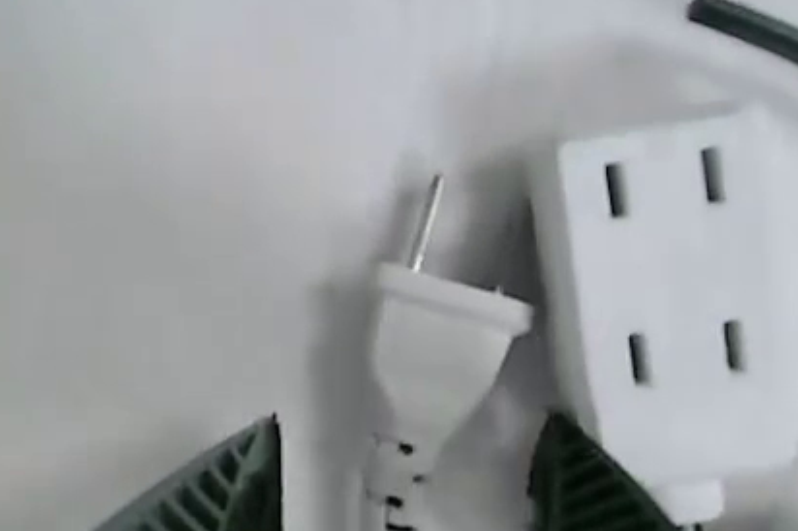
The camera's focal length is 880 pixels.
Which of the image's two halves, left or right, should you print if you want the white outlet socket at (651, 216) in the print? right
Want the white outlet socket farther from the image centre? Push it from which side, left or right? left
